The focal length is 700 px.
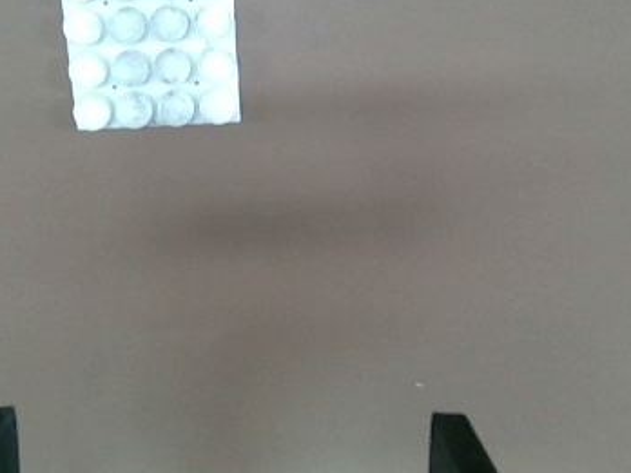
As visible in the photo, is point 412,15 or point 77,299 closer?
point 412,15

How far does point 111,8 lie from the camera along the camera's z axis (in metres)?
0.496

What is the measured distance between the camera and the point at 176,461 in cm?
66.2

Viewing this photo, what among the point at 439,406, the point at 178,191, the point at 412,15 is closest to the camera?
the point at 412,15

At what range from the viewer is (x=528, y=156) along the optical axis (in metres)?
0.580

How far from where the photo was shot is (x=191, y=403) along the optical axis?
0.640 m

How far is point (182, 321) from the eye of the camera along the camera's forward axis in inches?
24.00

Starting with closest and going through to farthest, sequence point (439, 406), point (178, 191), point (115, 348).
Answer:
point (178, 191) < point (115, 348) < point (439, 406)

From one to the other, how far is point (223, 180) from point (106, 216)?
0.102 metres

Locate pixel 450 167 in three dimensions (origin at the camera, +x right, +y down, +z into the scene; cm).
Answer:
(11.0, -5.7, 57.8)

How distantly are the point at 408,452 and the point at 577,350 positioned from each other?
0.179 meters

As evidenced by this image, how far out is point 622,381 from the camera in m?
0.667

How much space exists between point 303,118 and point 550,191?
0.706ft

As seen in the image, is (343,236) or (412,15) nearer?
(412,15)

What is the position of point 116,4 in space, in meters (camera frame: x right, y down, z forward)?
(-0.146, -0.171, 0.496)

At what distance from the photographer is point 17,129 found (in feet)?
1.763

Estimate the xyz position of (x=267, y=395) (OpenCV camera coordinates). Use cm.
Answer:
(-4.4, 14.2, 64.3)

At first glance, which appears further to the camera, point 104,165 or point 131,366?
point 131,366

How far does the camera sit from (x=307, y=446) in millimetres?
667

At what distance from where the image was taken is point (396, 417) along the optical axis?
663 millimetres

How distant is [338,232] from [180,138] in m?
0.152

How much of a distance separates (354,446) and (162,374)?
19.1cm

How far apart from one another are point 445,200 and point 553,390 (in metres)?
0.216
